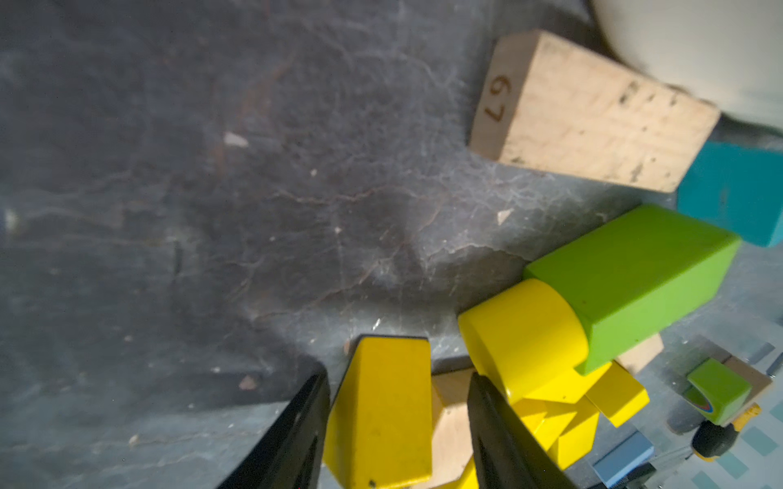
Suppose the tan block near [585, 118] got nudged directly toward the upright yellow block near [381, 402]. Would it move to the right or left in the image?
left
If this image were projected onto a thin translucent screen, which side of the green bar near [635, 275] would the upright yellow block near [381, 402] seem to be on, left or right, to someone standing beside the projector?
left
Which way should I slide the crop box to centre the tan block near [585, 118], left or right?
right
Going by the picture, should the green bar near [635, 275] be shifted right or left to make it less off-centre?
left
